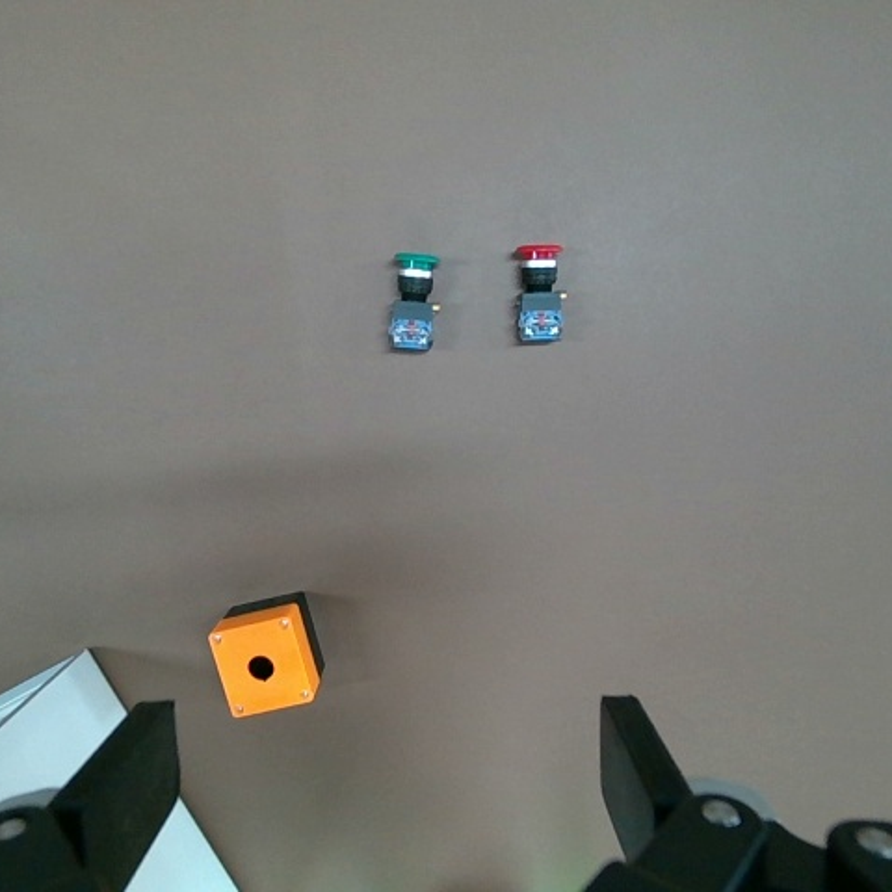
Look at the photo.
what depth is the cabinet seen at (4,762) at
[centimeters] 51 centimeters or so.
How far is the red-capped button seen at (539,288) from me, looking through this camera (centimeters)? Approximately 60 centimeters.
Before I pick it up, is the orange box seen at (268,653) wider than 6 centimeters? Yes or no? Yes.
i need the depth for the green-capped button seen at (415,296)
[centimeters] Approximately 60 centimeters.
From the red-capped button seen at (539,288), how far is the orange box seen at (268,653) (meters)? They're about 0.38 meters apart.
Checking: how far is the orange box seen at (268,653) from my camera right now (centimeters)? It's roughly 60 centimeters from the lens.
